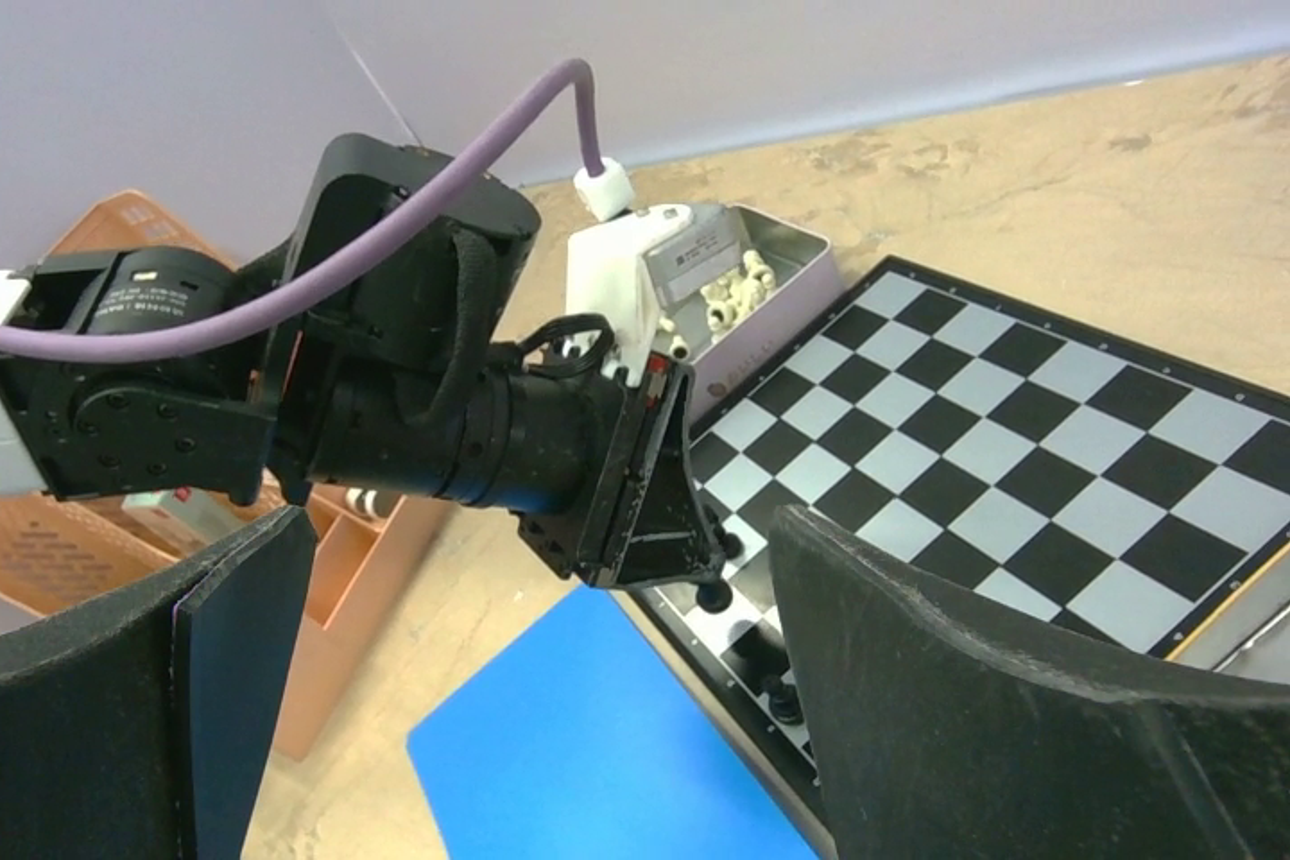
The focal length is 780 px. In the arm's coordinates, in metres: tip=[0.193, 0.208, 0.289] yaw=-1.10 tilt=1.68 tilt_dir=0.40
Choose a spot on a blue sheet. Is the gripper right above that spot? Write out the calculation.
Blue sheet: at (577, 762)
Going straight down, the gripper lands: below the image
Gap right in the image ≈ -0.132 m
Gap up in the image ≈ 0.084 m
Image right, in the arm's axes = (cos(yaw), sin(yaw)) = (cos(-1.10), sin(-1.10)) = (0.454, -0.891)
Image up, in the arm's axes = (-sin(yaw), cos(yaw)) = (0.891, 0.454)
Move = gap right × image right + gap up × image up = -0.132 × (0.454, -0.891) + 0.084 × (0.891, 0.454) = (0.015, 0.156) m
Target = tip + move = (0.193, 0.208) + (0.015, 0.156) = (0.208, 0.364) m
Length of the move = √(0.015² + 0.156²) = 0.157 m
Lined up (within 0.02 m)? 0.157 ≥ 0.02, so no
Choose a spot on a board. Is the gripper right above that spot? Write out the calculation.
Board: at (1041, 457)
Going straight down, the gripper lands: below the image
Gap right in the image ≈ 0.138 m
Gap up in the image ≈ 0.171 m
Image right, in the arm's axes = (cos(yaw), sin(yaw)) = (cos(-1.10), sin(-1.10)) = (0.454, -0.891)
Image up, in the arm's axes = (-sin(yaw), cos(yaw)) = (0.891, 0.454)
Move = gap right × image right + gap up × image up = 0.138 × (0.454, -0.891) + 0.171 × (0.891, 0.454) = (0.215, -0.045) m
Target = tip + move = (0.193, 0.208) + (0.215, -0.045) = (0.408, 0.163) m
Length of the move = √(0.215² + (-0.045)²) = 0.220 m
Lined up (within 0.02 m)? 0.220 ≥ 0.02, so no
